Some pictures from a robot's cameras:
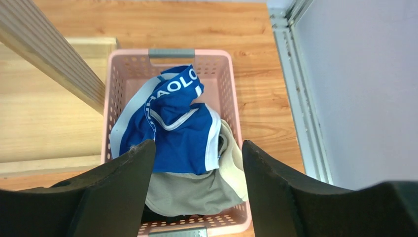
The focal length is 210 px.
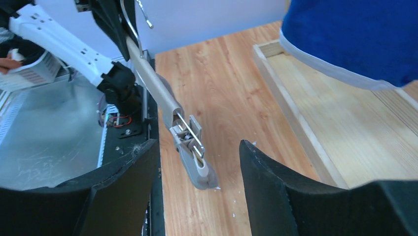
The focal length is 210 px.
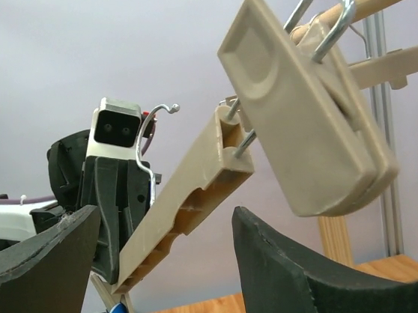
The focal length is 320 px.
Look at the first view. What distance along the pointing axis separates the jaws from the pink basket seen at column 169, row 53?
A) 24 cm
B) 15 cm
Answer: A
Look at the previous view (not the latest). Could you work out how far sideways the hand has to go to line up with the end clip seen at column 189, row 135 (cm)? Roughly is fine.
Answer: Left 1 cm
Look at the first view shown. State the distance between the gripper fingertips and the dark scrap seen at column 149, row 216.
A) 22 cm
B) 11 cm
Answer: A
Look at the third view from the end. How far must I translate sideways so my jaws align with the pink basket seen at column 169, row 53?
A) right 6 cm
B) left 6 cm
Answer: B
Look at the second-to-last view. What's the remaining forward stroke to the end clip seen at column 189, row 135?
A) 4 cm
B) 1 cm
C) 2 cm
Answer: A
